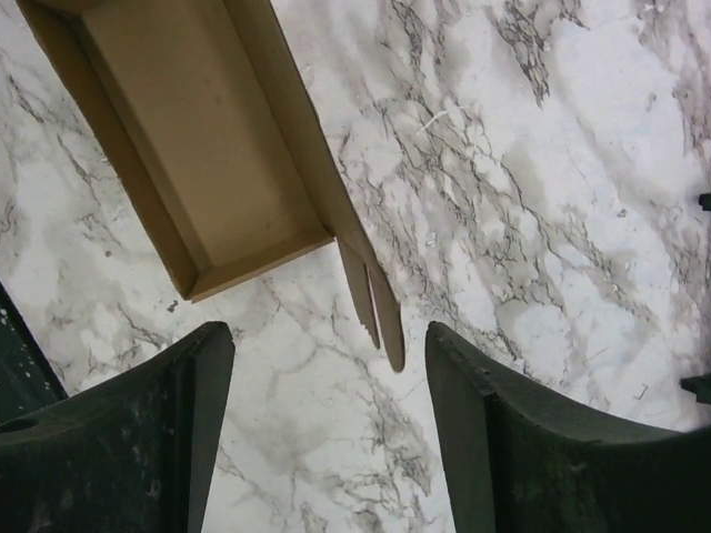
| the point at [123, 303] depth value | 31.8 cm. |
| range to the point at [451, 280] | 34.9 cm. |
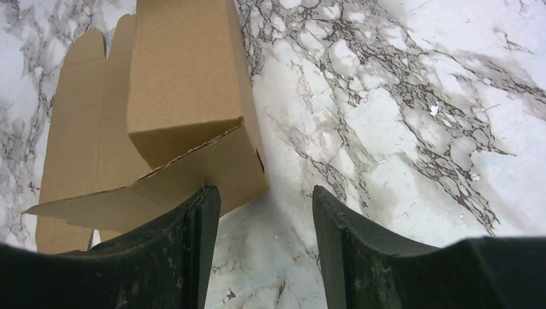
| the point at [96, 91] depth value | 26.8 cm. |
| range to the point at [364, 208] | 18.8 cm. |
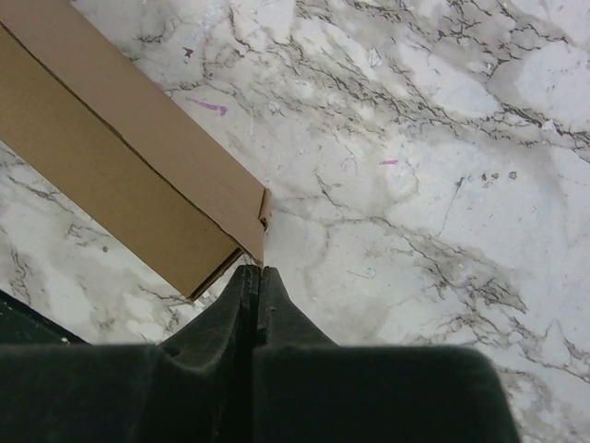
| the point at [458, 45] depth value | 25.1 cm. |
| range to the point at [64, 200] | 25.9 cm. |
